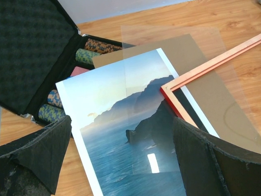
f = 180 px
Prompt: what depth is the spot at x=81, y=103 at
In centimeters, please. Answer in JSON.
Response: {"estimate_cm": 41}

Prompt: Measure the straight-line distance from the spot at x=40, y=138 to the spot at x=149, y=16. In centimeters, please. Answer in JSON.
Response: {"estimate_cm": 62}

Prompt: Can you tell me whether the spot at x=125, y=144 or the spot at x=40, y=138 is closer to the camera? Answer in JSON.
Response: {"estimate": "spot at x=40, y=138"}

